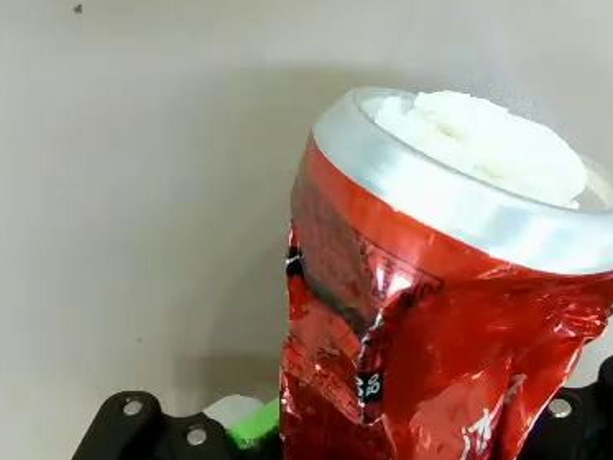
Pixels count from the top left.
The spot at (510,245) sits 8.6 cm from the camera.
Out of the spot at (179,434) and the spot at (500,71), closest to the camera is the spot at (179,434).
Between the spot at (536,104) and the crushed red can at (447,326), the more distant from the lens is the spot at (536,104).
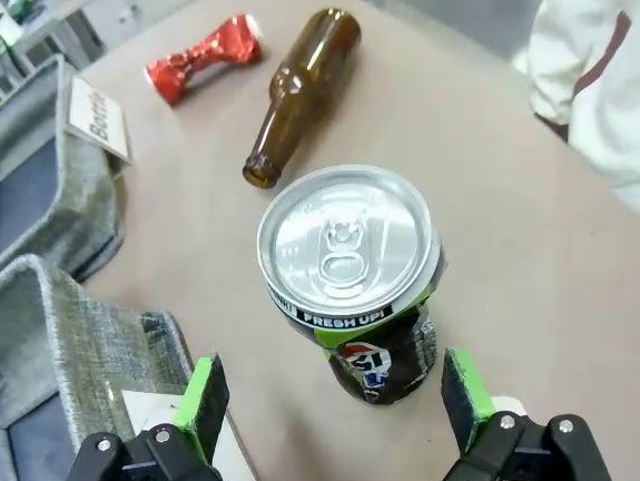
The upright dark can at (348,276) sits 11.6 cm from the camera.
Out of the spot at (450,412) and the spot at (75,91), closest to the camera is the spot at (450,412).
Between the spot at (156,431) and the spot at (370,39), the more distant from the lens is the spot at (370,39).
